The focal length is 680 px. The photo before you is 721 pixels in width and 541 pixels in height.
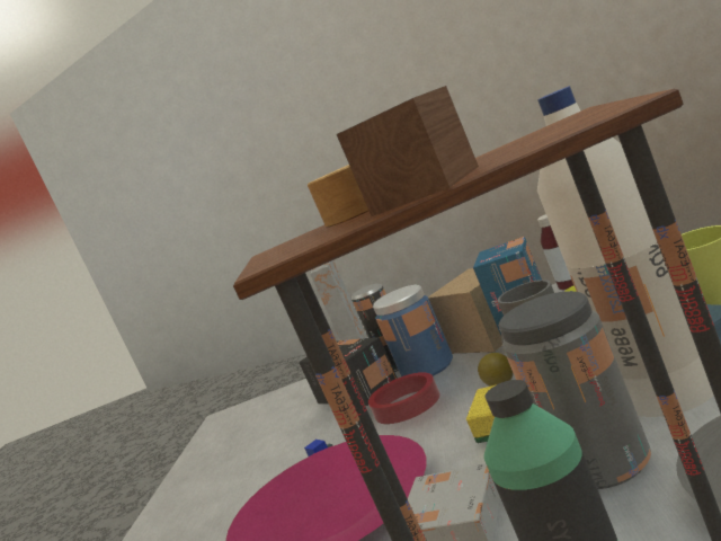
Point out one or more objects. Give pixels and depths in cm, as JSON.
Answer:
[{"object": "jar", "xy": [412, 331], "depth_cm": 96.0}, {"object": "ball", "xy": [495, 369], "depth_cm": 83.0}, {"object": "cylinder", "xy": [337, 196], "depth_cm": 32.1}]

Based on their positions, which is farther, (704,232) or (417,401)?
(417,401)

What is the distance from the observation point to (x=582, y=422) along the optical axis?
22.04 inches

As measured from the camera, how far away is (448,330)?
1.017m

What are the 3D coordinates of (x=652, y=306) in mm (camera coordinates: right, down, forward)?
(259, 32, 622)

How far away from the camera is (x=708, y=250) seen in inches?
28.26

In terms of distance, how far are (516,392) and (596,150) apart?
0.831 ft

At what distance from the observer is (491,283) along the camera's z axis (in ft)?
2.876

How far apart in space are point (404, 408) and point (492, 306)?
17.3cm

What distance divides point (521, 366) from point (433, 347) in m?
0.400

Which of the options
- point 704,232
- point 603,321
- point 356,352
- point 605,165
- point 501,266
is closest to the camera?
point 605,165

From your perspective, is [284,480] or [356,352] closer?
[284,480]

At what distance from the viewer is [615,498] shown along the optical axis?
22.03 inches

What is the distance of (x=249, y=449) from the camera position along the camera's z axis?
0.996 m

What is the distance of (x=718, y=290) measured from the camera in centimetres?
72.6

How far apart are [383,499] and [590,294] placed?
0.408 meters

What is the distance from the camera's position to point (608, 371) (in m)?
0.561

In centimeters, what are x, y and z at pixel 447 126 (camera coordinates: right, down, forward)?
(3.7, -6.1, 29.0)
